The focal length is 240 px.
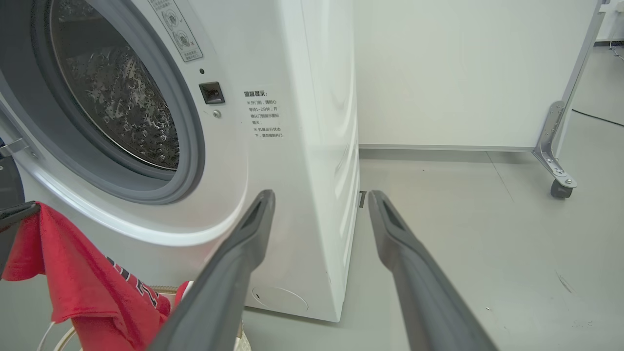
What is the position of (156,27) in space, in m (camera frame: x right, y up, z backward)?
(-0.144, 0.156, -0.224)

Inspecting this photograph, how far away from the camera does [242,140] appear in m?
0.260

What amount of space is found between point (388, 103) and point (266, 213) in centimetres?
82.4

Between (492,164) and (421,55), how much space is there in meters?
0.479

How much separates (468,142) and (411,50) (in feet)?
1.213

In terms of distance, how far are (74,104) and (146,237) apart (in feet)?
0.894

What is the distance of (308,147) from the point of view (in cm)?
24.7

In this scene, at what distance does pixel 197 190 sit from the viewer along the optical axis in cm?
35.1

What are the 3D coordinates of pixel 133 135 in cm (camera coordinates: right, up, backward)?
(-41.8, 13.4, -57.0)

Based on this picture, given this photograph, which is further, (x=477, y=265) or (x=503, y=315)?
(x=477, y=265)

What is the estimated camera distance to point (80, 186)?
0.425 meters

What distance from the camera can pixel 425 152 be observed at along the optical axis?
3.211ft

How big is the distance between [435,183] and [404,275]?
858mm

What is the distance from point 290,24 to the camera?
7.55 inches

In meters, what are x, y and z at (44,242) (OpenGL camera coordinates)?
(-0.254, -0.049, -0.221)

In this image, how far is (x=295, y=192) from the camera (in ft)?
0.920

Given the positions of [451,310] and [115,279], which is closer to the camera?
[451,310]

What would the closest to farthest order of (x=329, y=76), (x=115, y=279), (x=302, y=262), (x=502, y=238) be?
(x=115, y=279) → (x=329, y=76) → (x=302, y=262) → (x=502, y=238)

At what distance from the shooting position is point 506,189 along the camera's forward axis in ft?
2.466

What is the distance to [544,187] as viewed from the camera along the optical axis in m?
0.728

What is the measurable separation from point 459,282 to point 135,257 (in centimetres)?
71.9

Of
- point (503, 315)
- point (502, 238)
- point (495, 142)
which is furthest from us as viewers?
point (495, 142)

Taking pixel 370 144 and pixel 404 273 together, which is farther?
pixel 370 144
